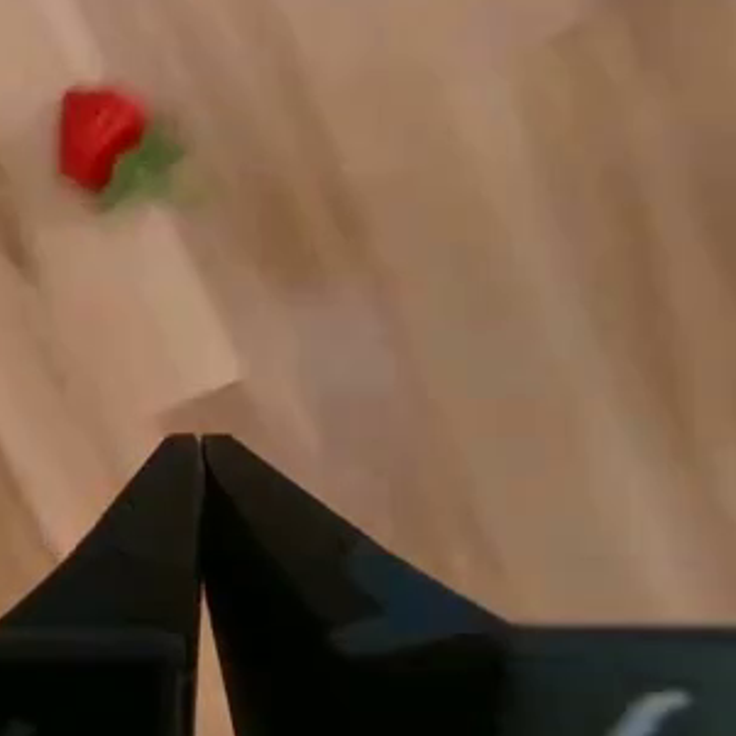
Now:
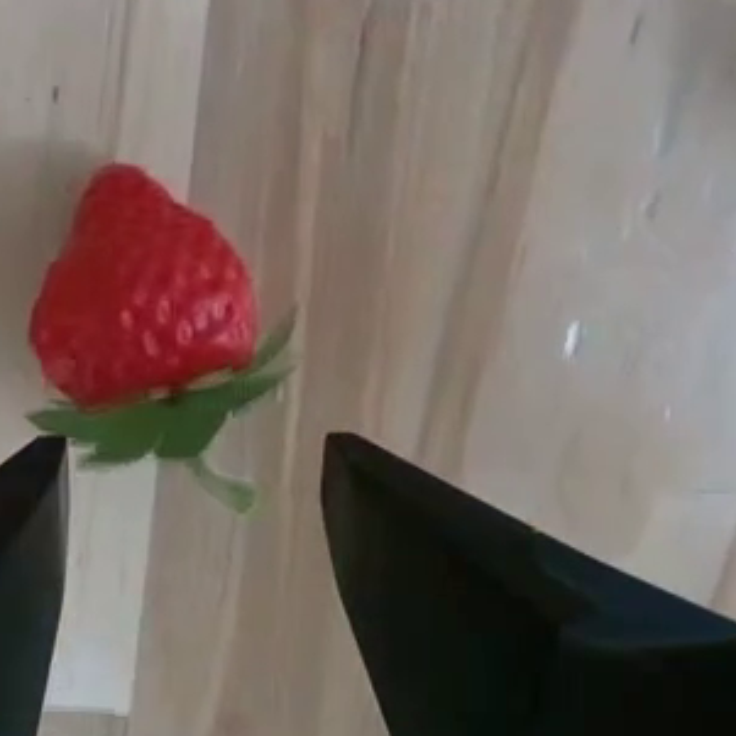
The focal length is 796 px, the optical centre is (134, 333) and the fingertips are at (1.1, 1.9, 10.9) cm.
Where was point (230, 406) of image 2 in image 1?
[167, 162]
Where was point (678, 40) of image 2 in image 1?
out of view
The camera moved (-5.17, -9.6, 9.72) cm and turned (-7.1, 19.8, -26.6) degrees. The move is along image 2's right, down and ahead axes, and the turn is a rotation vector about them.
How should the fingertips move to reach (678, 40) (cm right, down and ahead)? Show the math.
In image 1: out of view, so can't triangulate
Estimated depth: about 11.8 cm
Right of the camera = (x - centre x) * depth / focal length = (678 - 134) * 11.8 / 796 = 8.1 cm
Down from the camera = (y - centre y) * depth / focal length = (40 - 333) * 11.8 / 796 = -4.3 cm
Offset = (right, down, depth) - fingertips = (8.1, -4.3, 11.8) - (1.1, 1.9, 10.9) = (7.0, -6.2, 0.9) cm
Between the fingers? no
